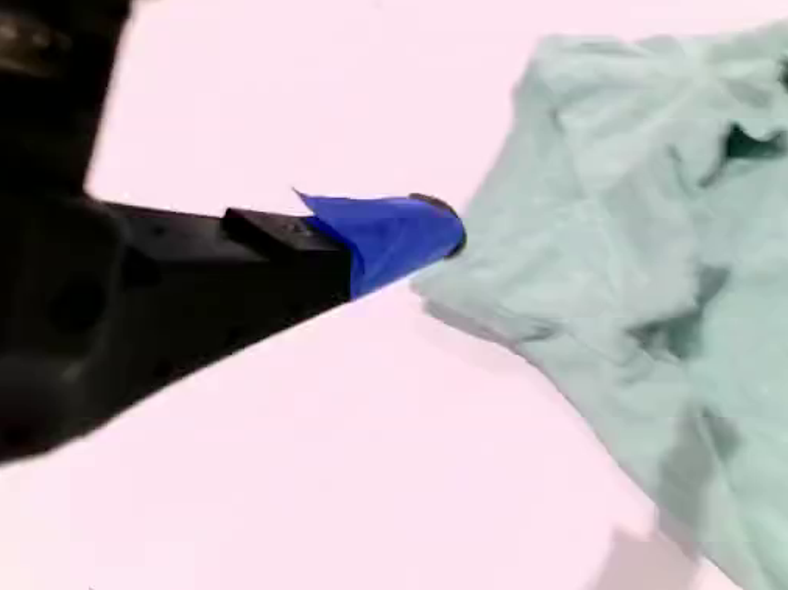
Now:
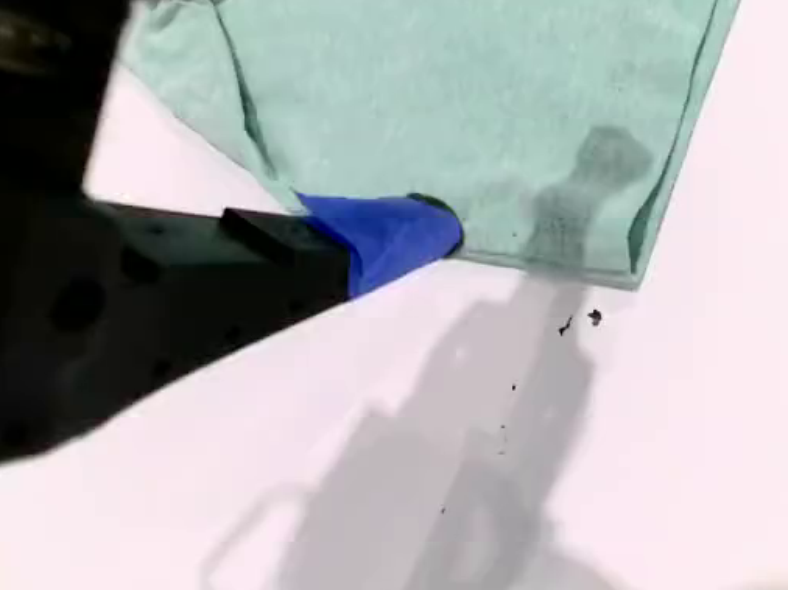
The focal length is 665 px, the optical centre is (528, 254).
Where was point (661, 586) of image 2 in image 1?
out of view
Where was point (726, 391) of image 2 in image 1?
out of view
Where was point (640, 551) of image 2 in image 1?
out of view
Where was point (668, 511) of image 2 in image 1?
out of view
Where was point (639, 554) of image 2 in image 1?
out of view
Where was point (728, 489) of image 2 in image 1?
out of view
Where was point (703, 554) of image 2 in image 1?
out of view
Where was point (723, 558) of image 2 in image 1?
out of view
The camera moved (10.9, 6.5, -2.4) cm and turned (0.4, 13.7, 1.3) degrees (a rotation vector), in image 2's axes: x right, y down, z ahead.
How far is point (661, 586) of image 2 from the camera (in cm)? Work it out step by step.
Same point in image 1: out of view, so can't triangulate
Estimated depth ≈ 12.3 cm
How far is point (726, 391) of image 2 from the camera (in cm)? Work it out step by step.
Same point in image 1: out of view, so can't triangulate
Estimated depth ≈ 12.8 cm
